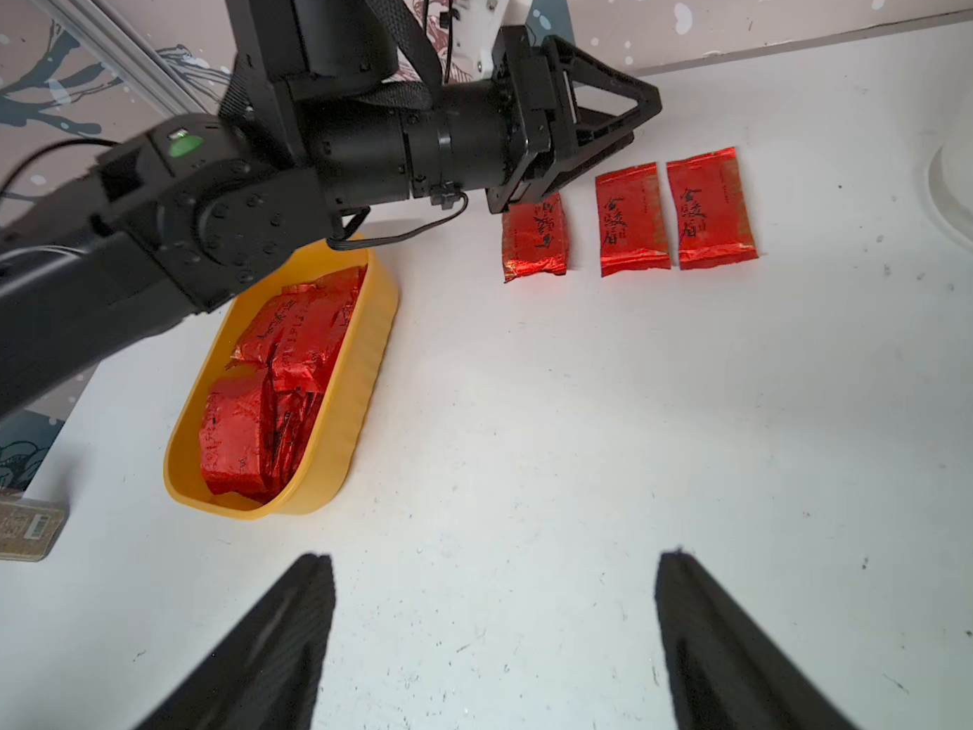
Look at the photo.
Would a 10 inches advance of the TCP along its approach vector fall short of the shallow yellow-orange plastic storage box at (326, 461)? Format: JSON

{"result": false}

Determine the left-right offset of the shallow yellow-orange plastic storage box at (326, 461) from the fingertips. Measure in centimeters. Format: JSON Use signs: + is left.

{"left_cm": 13.1}

